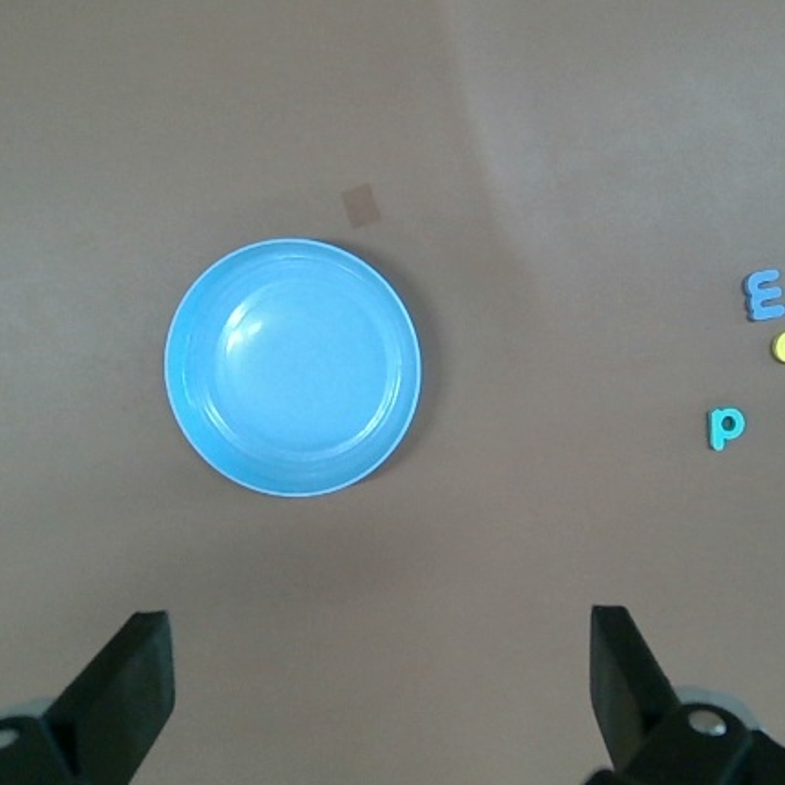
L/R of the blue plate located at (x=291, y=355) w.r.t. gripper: left
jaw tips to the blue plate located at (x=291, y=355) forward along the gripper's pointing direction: 39.7 centimetres
